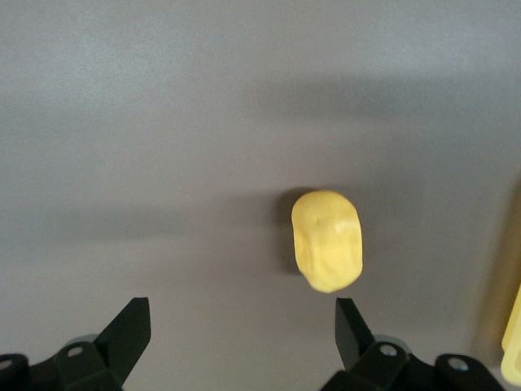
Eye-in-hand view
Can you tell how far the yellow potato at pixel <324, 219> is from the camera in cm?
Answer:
Around 23 cm.
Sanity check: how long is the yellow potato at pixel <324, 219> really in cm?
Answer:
Around 8 cm.
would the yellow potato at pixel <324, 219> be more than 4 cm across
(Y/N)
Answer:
Y.
